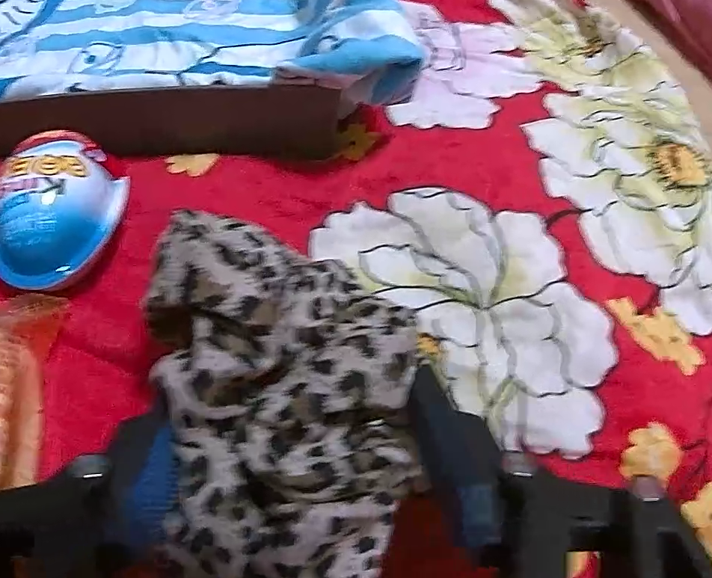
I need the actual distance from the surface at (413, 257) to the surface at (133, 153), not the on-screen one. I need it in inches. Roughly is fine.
about 5 in
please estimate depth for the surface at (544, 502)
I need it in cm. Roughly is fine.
about 7 cm
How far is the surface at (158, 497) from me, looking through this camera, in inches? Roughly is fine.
about 3 in
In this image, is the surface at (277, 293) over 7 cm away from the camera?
yes
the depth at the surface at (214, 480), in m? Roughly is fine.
about 0.08 m
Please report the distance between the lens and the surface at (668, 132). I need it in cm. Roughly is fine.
about 20 cm
